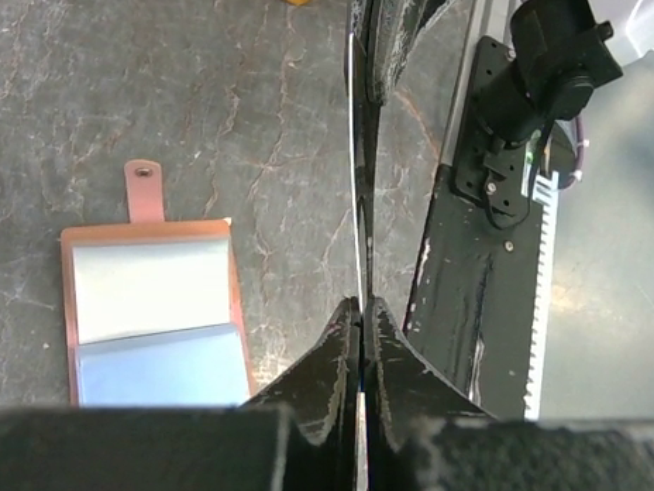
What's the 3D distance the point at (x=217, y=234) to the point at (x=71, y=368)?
The direct distance between the point at (x=217, y=234) and the point at (x=71, y=368) works out to 0.121 m.
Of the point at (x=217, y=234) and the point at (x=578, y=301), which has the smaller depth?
Out of the point at (x=217, y=234) and the point at (x=578, y=301), closest to the camera is the point at (x=217, y=234).
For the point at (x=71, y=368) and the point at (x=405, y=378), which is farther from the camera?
Checking the point at (x=71, y=368) against the point at (x=405, y=378), the farther from the camera turns out to be the point at (x=71, y=368).
